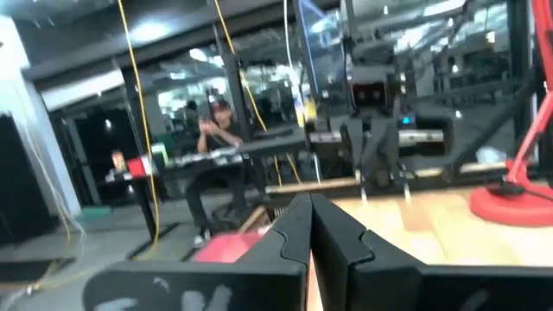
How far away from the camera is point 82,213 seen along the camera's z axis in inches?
153.32

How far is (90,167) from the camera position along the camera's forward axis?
3845 millimetres

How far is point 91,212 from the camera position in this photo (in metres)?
3.92

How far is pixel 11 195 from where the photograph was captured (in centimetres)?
342.4

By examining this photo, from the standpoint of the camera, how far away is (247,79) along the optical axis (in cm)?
328.3

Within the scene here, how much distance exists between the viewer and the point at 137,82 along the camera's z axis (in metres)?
3.41

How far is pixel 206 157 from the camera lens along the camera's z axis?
2185mm

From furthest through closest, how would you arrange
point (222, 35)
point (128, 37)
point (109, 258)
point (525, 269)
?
point (128, 37), point (222, 35), point (109, 258), point (525, 269)

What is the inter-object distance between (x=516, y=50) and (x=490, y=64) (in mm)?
245

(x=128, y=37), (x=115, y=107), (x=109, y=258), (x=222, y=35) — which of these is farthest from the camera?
(x=115, y=107)

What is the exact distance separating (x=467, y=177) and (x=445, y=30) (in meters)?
3.28

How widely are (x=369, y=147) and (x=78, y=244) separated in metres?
3.86

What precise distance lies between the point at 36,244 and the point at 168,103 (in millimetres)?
2396

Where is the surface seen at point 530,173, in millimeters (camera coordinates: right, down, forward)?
(575, 34, 633)

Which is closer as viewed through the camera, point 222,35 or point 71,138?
point 222,35

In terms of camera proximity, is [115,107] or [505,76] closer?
[505,76]

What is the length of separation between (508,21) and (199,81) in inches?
141.45

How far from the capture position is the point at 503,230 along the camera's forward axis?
0.48 metres

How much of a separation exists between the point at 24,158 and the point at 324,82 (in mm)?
4299

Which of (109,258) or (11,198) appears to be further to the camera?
(11,198)

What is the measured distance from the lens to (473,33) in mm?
3156

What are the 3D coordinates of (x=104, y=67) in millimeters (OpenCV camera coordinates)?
(-2159, -1117, 3419)

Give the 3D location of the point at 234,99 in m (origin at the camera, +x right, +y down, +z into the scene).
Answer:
(-0.194, -0.255, 1.219)
